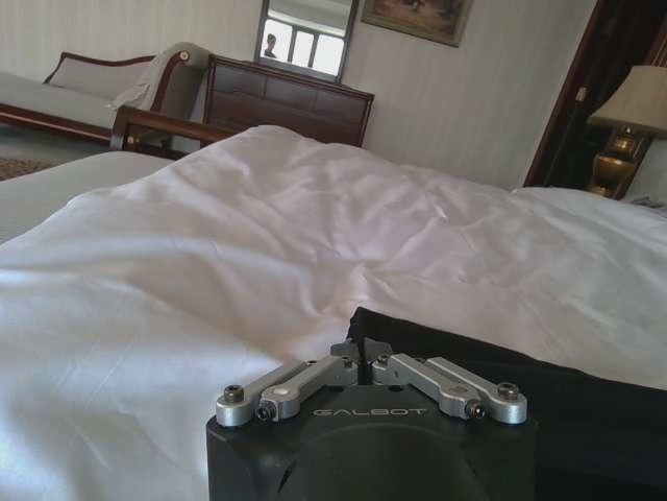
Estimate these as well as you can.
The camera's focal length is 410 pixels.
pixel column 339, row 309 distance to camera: 0.34 m.
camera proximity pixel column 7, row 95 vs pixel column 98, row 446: Pixel column 98, row 446.
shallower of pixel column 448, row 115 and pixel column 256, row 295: Pixel column 256, row 295.
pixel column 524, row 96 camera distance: 3.41 m.
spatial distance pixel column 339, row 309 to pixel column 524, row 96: 3.72 m.
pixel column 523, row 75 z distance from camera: 3.35 m.
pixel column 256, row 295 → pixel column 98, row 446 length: 0.15 m.
